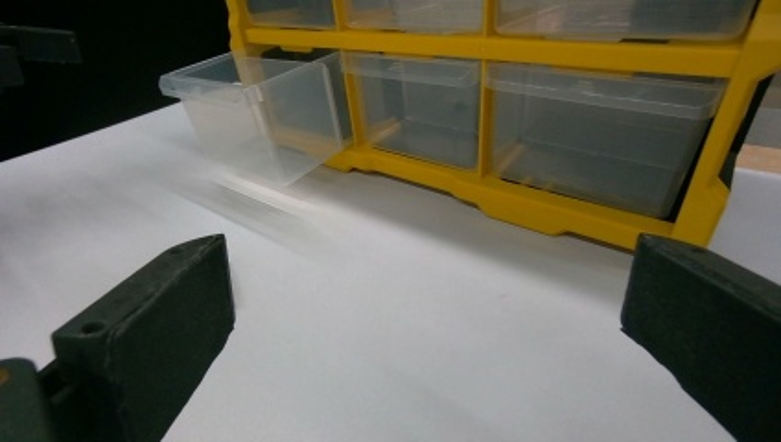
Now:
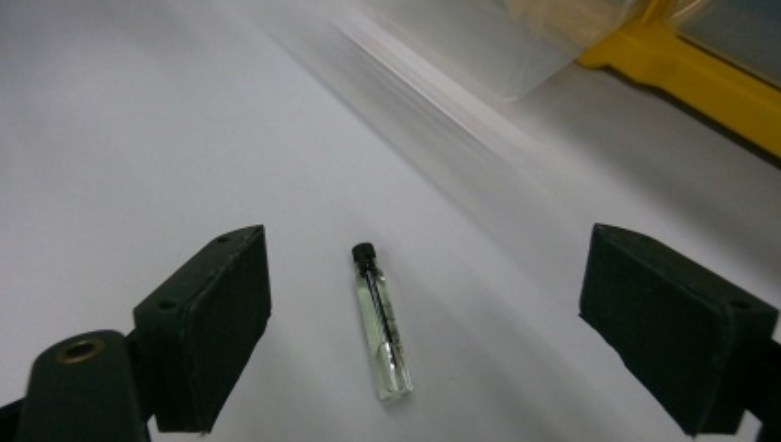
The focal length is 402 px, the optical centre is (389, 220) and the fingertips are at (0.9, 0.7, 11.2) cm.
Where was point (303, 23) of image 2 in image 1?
[195, 184]
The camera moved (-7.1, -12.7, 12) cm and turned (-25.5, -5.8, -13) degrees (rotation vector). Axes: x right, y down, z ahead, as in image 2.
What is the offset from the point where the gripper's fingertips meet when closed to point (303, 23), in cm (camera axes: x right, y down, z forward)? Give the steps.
In image 1: (195, 184)
Lens distortion: small
Corrected for the turn = (195, 184) rotated by (25.5, 5.8, 13) degrees = (250, -58)
Parallax in y = -58 - 23 = -81 px
Pixels from centre = -58 - 220 = -278 px
Depth = (focal length * move down - pixels from centre * move ahead) / parallax = (402 * (-12.7) - (-278) * 12) / (-81) = (-5105.4 - (-3336)) / (-81) = -1769.4 / (-81) = 21.8 cm
Right of the camera: about -4.8 cm
Down from the camera: about -10.9 cm
Offset = (right, down, depth) - fingertips = (-4.8, -10.9, 21.8) - (0.9, 0.7, 11.2) = (-5.7, -11.6, 10.6) cm
Between the fingers? no
